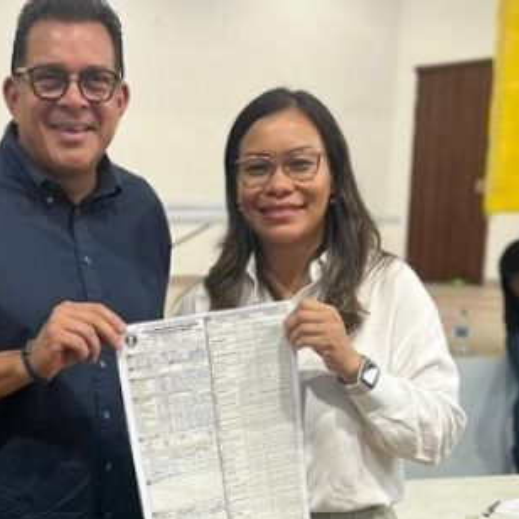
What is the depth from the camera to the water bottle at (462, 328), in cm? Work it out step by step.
Opposite edges: (461, 308), (461, 354)
True size parallel to the image plane ≈ 31.1 cm
Apparent size = 354 - 308 = 46 px
Focal length ≈ 770 px
Depth = focal length * true size / apparent size = 770 * 31.1 / 46 = 520.6 cm
